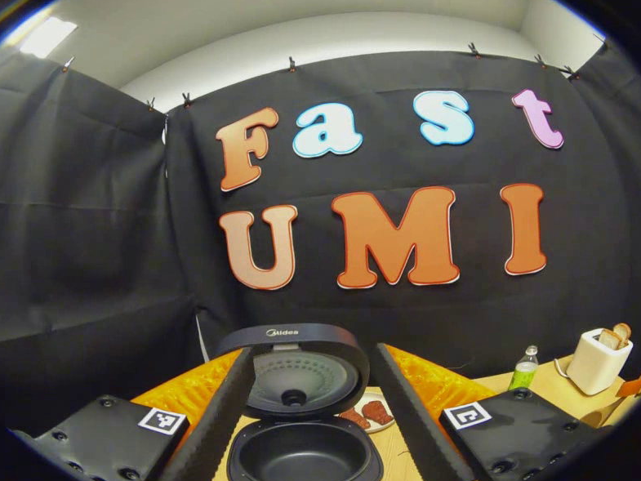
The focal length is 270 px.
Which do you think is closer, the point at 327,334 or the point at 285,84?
the point at 327,334

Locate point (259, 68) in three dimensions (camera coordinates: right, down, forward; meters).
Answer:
(-0.278, -0.928, 0.957)

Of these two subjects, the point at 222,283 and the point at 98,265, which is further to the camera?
the point at 222,283

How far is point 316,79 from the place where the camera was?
811 mm

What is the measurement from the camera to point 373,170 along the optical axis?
2.443 feet

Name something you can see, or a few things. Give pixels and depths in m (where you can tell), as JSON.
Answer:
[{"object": "rice cooker", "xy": [305, 465]}, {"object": "plate", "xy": [374, 396], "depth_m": 0.588}]

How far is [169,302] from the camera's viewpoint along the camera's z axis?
872mm

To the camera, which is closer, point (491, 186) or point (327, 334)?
point (327, 334)

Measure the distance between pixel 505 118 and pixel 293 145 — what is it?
741 mm

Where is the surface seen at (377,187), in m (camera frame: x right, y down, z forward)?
(0.169, -0.176, 0.740)

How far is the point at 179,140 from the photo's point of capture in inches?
37.47

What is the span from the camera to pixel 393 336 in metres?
0.721

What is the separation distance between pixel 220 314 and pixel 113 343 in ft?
1.607

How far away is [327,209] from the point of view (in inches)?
31.17

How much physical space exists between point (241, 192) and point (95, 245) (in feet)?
1.829

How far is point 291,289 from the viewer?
83.7 cm

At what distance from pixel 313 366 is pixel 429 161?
674mm

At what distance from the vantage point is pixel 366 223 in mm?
749
